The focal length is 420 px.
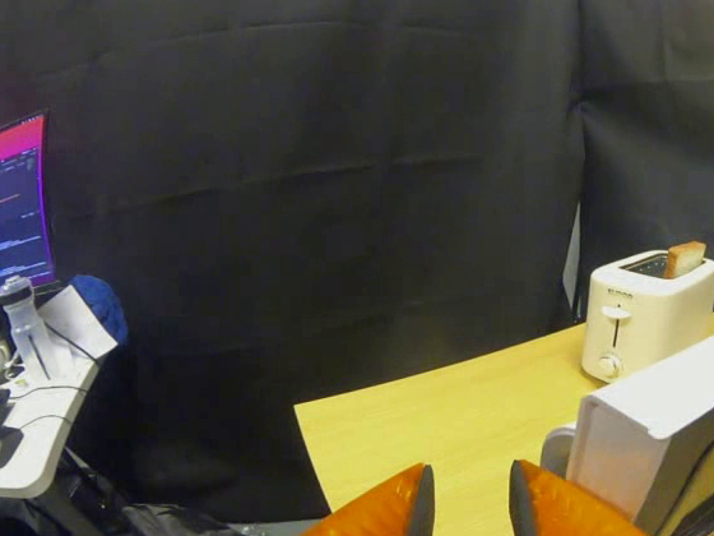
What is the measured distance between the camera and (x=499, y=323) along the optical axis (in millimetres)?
999

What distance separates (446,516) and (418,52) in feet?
3.104

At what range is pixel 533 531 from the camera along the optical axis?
8.1 cm

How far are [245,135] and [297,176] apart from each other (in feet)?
0.489

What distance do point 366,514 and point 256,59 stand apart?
0.893 metres

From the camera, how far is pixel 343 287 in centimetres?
90.0

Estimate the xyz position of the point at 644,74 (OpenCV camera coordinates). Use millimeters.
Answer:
(638, -570, 733)

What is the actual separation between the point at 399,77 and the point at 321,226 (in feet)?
1.318

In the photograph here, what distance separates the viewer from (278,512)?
99.6cm

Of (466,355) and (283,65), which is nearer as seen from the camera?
(283,65)

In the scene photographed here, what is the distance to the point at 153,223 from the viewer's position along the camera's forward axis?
0.787 meters

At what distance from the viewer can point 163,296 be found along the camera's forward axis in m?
0.824

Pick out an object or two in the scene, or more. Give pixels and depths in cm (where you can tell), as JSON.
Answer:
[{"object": "wooden table", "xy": [400, 426], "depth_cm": 47.0}, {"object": "desk", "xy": [31, 426]}, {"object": "white toaster", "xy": [647, 314], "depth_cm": 39.8}]

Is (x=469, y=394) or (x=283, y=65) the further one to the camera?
(x=283, y=65)

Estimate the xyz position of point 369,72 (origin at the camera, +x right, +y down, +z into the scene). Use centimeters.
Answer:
(-0.3, -47.4, 80.4)

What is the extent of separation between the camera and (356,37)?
2.547ft

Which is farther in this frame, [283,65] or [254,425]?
[254,425]

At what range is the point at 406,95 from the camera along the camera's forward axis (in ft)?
2.723
